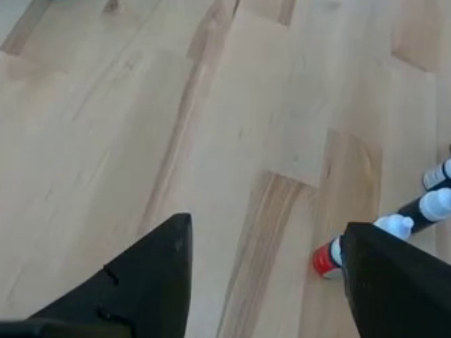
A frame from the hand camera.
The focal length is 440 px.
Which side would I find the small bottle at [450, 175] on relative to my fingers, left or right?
right
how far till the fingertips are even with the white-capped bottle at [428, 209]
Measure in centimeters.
14.2 cm
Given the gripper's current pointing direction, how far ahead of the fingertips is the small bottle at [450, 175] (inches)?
6.7 in
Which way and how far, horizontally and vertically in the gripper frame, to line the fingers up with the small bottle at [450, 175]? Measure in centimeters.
13.3 cm to the right; 5.3 cm down
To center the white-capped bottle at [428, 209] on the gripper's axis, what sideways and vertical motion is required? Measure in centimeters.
10.8 cm to the right; 6.4 cm down
